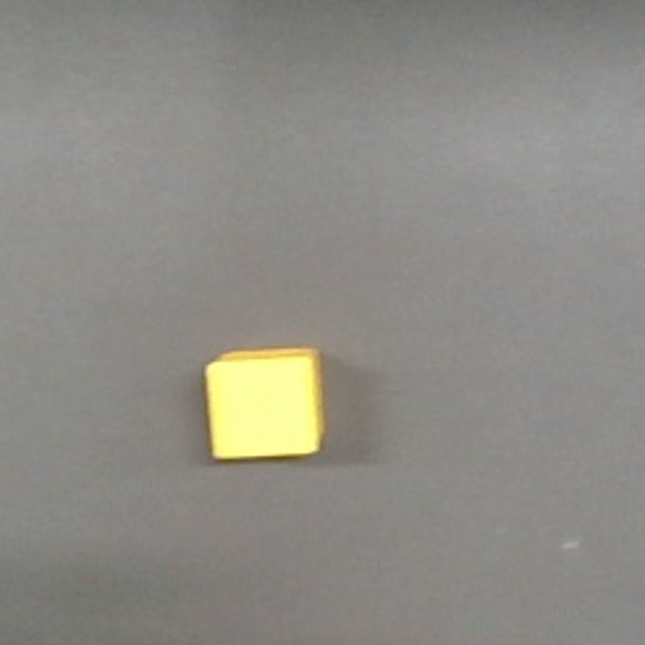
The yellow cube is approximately 0.057 metres in width.
